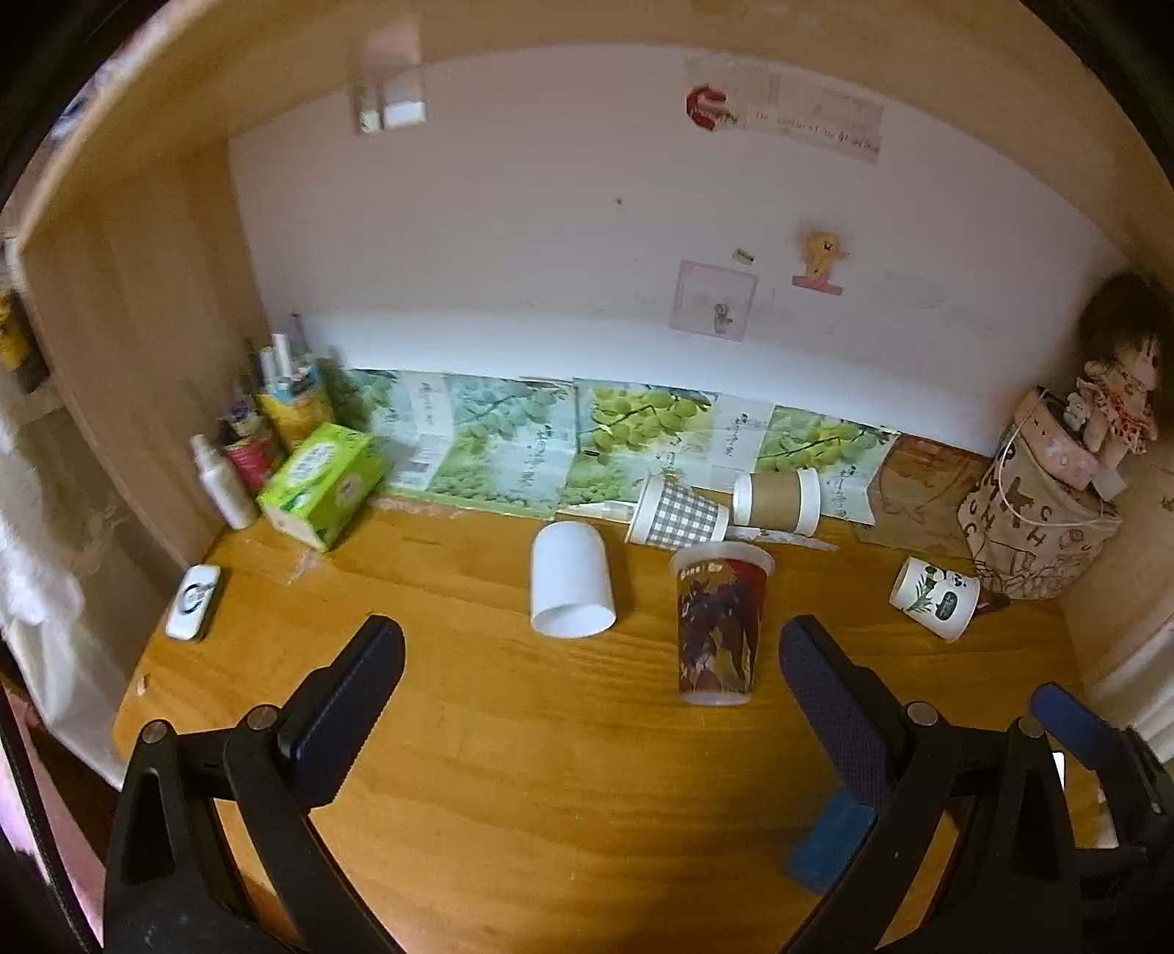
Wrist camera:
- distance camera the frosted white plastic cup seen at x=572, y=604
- About 33.2 cm
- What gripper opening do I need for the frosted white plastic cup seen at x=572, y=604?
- About 6.3 cm
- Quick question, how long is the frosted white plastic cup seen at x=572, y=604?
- About 10.0 cm
